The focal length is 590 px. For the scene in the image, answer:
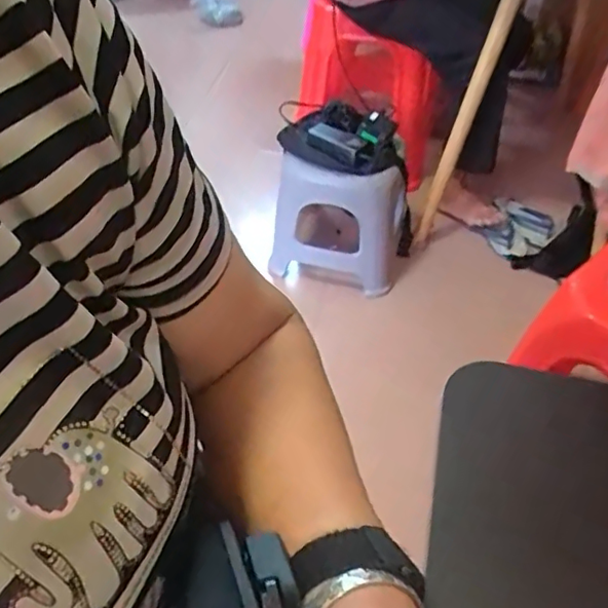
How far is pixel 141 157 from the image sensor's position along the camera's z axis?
22.3 cm

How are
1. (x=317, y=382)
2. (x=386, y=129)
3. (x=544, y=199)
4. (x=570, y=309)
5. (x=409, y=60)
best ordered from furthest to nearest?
(x=544, y=199) > (x=409, y=60) > (x=386, y=129) > (x=570, y=309) > (x=317, y=382)

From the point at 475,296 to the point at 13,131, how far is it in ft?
4.22

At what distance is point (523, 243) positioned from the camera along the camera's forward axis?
1.55 metres

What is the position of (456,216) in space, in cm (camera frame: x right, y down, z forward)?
(42.2, -24.3, 162.2)

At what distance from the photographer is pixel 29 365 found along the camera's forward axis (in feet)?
0.62

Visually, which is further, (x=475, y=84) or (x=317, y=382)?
(x=475, y=84)

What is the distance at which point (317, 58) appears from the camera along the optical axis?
1504 millimetres

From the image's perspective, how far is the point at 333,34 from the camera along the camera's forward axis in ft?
4.70

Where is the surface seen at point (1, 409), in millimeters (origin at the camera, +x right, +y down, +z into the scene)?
(-96, 33, 186)

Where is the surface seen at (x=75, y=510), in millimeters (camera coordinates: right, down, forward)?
(-77, 70, 197)

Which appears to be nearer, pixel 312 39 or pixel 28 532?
pixel 28 532

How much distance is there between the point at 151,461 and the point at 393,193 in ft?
3.74

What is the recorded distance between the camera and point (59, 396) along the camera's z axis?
0.643 feet

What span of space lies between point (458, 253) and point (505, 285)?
13.3 cm

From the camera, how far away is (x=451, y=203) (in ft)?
5.36

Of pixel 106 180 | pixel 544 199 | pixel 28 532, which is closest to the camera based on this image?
pixel 28 532

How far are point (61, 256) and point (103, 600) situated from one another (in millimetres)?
120

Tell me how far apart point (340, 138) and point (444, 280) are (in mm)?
425

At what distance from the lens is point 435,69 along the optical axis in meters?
1.54

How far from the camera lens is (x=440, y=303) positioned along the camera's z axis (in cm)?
143.5

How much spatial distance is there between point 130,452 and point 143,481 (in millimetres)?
13

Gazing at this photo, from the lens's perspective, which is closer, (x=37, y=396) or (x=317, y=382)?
(x=37, y=396)
